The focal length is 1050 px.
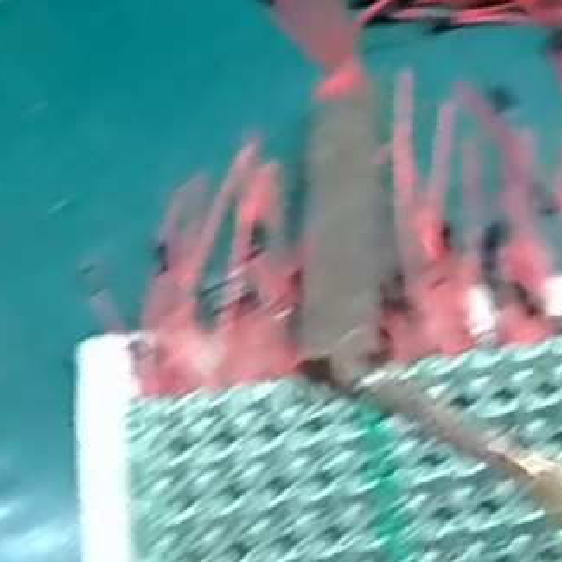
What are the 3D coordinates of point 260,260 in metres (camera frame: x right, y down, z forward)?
(-0.009, -0.010, 0.487)

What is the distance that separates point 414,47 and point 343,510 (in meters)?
0.278

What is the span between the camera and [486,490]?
0.431 m

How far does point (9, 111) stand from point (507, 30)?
0.290 meters

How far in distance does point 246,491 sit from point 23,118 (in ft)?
0.865

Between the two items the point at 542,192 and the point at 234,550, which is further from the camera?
the point at 542,192

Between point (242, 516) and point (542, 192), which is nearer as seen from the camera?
point (242, 516)

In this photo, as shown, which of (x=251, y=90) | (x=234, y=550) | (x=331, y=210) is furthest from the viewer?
(x=251, y=90)

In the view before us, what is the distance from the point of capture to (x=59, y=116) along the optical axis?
22.88 inches

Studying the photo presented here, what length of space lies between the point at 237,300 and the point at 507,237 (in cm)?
13.8

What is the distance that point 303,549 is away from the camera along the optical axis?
0.423m

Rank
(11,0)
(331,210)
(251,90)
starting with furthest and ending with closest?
(11,0), (251,90), (331,210)

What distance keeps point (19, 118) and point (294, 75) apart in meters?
0.154

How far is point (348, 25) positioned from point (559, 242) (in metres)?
0.193

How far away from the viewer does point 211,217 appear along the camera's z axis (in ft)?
1.652

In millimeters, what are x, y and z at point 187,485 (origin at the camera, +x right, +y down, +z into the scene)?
(-37, 80, 433)

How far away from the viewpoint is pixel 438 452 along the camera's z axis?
1.435 feet

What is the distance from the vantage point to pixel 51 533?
1.524ft

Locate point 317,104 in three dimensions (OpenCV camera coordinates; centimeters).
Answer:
(1.9, -9.4, 55.3)

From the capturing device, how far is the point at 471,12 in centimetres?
61.0

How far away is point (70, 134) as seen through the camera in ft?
1.878

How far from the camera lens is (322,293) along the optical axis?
469 mm
